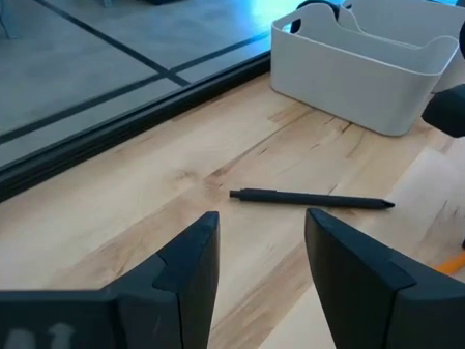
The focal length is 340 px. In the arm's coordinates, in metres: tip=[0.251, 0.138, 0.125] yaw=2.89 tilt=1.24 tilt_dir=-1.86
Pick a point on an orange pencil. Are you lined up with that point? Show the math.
Orange pencil: pixel (453, 265)
Spot straight below the gripper: below the image
Offset right in the image: about 0.173 m
Offset up in the image: about 0.078 m
Image right, in the arm's axes = (cos(yaw), sin(yaw)) = (cos(2.89), sin(2.89)) = (-0.969, 0.249)
Image up, in the arm's axes = (-sin(yaw), cos(yaw)) = (-0.249, -0.969)
Move = offset right * image right + offset up * image up = 0.173 * (-0.969, 0.249) + 0.078 * (-0.249, -0.969) = (-0.187, -0.033) m
New position = tip + move = (0.251, 0.138) + (-0.187, -0.033) = (0.064, 0.105) m
Length of the move = sqrt((-0.187)^2 + (-0.033)^2) = 0.190 m
Lined up (within 0.02 m)? 0.190 >= 0.02, so no
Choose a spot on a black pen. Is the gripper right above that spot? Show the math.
Black pen: pixel (260, 195)
Spot straight below the gripper: below the image
Offset right in the image: about 0.026 m
Offset up in the image: about 0.138 m
Image right, in the arm's axes = (cos(yaw), sin(yaw)) = (cos(2.89), sin(2.89)) = (-0.969, 0.249)
Image up, in the arm's axes = (-sin(yaw), cos(yaw)) = (-0.249, -0.969)
Move = offset right * image right + offset up * image up = 0.026 * (-0.969, 0.249) + 0.138 * (-0.249, -0.969) = (-0.060, -0.127) m
New position = tip + move = (0.251, 0.138) + (-0.060, -0.127) = (0.191, 0.011) m
Length of the move = sqrt((-0.060)^2 + (-0.127)^2) = 0.140 m
Lined up (within 0.02 m)? 0.140 >= 0.02, so no
